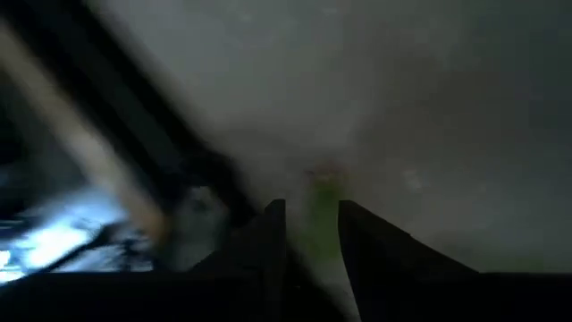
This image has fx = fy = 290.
For this image, determine the depth of pixel (400,232).
A. 77 millimeters
B. 149 millimeters
C. 288 millimeters
A
How much distance separates the camera from pixel (418,224)?
A. 56 millimeters
B. 271 millimeters
C. 123 millimeters
D. 595 millimeters
C
Where along the depth axis is pixel (386,132), counting from the camera?
A. 237 millimeters
B. 115 millimeters
B
closer one? pixel (323,128) / pixel (443,54)
A. pixel (443,54)
B. pixel (323,128)
A
Distance of pixel (427,194) from the lens?
A. 225 millimeters
B. 60 millimeters
C. 437 millimeters
D. 116 millimeters
D
What distance is pixel (544,60) from the camera at?
A. 53 millimeters
B. 81 millimeters
B
Could you tell me how far apart pixel (427,194) and pixel (443,54) really are?
A. 29 millimeters
B. 97 millimeters
C. 178 millimeters
D. 53 millimeters
D
